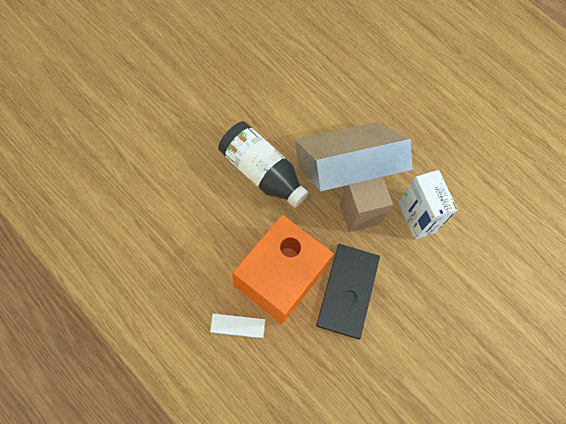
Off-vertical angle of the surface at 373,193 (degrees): 90 deg
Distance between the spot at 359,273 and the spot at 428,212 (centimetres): 13 cm
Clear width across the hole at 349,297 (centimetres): 2 cm
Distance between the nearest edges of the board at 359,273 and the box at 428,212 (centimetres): 6 cm
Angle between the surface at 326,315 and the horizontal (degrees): 0 deg
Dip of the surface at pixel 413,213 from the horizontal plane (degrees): 90 deg
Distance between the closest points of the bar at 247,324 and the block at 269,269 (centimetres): 1 cm
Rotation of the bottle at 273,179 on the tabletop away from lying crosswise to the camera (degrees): 44 deg
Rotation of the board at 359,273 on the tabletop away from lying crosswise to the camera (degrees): 74 deg
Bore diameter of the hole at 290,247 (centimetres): 3 cm
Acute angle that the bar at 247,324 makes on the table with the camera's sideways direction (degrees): 5 deg
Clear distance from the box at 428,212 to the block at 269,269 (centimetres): 13 cm
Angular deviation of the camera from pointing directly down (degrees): 22 deg
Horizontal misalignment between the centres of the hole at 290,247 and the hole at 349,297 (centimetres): 10 cm
